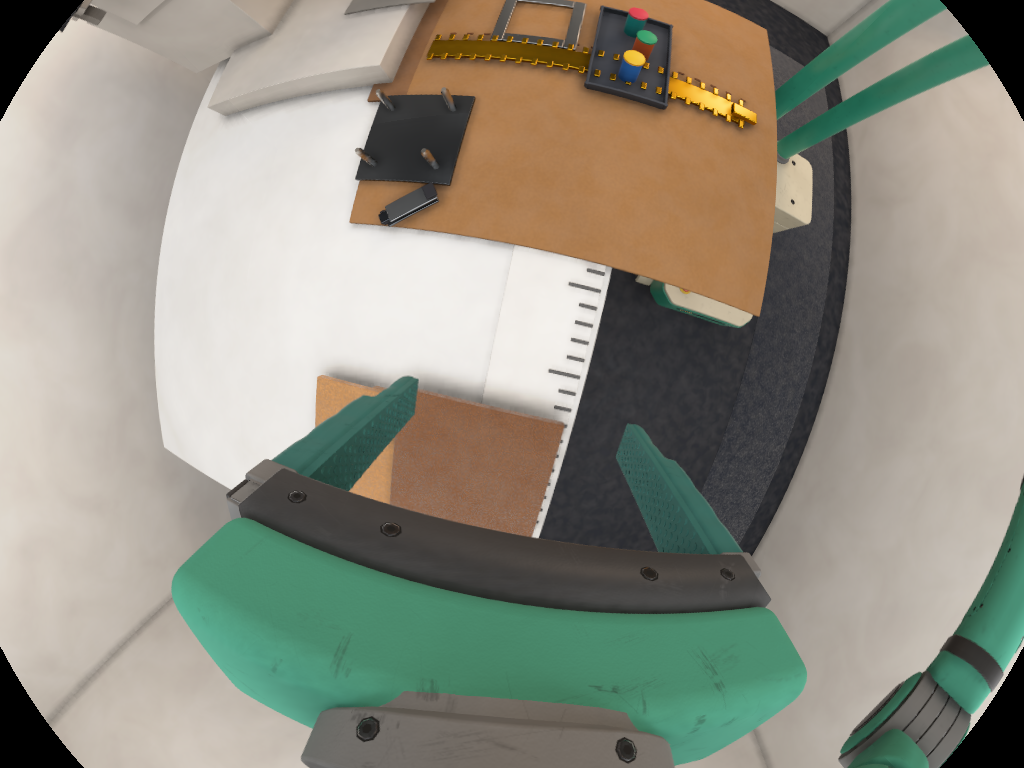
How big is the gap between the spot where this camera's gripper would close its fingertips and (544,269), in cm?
34.3

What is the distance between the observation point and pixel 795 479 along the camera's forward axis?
127.3 centimetres

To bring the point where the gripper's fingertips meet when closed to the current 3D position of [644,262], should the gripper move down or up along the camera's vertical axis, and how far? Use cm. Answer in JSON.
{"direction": "up", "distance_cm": 20.2}

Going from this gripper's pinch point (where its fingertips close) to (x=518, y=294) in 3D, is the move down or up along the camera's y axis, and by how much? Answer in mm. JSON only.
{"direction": "up", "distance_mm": 154}

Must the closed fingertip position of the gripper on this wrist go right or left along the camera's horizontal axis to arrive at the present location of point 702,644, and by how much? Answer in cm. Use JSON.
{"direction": "right", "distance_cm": 3.1}

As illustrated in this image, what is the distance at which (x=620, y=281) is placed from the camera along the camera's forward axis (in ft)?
3.908

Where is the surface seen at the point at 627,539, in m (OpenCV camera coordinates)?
(0.530, 0.713, 1.422)

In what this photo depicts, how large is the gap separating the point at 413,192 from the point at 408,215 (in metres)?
0.038

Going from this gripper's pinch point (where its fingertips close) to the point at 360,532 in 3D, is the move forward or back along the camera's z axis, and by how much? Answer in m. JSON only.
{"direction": "back", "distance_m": 0.144}

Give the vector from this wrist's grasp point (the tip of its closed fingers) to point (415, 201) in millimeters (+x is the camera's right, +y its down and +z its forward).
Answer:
(-150, -295, 250)

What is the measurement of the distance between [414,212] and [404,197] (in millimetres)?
29

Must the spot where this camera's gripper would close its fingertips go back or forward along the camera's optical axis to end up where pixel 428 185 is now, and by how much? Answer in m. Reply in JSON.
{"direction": "forward", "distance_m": 0.238}

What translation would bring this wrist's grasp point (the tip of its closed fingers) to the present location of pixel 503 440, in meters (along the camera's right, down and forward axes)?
(-0.017, 0.062, 0.299)

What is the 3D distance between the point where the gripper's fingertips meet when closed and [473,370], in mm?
337

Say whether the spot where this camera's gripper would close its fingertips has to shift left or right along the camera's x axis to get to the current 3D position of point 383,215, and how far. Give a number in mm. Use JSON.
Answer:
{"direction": "left", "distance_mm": 203}

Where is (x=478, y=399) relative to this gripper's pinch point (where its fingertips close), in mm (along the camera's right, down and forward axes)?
(-58, 3, 337)

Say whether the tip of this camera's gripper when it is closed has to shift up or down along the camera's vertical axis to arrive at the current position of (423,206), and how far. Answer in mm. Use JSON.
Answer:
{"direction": "up", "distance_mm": 293}

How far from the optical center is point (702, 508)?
0.118 meters

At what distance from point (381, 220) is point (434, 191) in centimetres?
9.5

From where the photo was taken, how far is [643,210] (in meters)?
0.451
